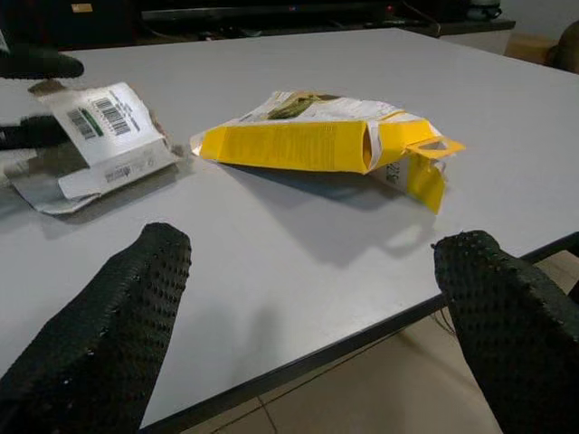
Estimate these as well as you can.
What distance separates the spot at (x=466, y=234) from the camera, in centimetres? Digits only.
9.1

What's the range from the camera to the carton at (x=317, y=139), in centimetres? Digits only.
24.8

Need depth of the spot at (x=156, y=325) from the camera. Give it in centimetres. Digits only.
7.7

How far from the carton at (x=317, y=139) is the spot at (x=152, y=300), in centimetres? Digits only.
19.2

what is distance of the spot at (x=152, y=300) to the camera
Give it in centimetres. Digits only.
7.5

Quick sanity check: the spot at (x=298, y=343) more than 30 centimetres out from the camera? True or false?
False.

